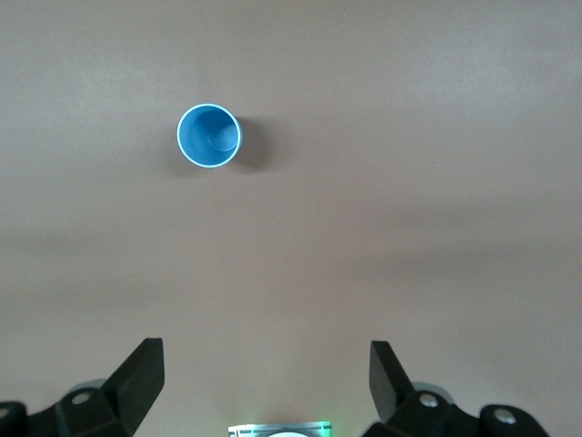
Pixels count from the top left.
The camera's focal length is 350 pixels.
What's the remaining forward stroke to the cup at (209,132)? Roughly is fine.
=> Roughly 0.39 meters.
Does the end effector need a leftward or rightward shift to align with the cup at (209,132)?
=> Left, that's it.
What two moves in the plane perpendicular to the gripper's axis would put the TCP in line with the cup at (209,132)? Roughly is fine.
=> Shift 0.11 meters to the left and 0.15 meters up.
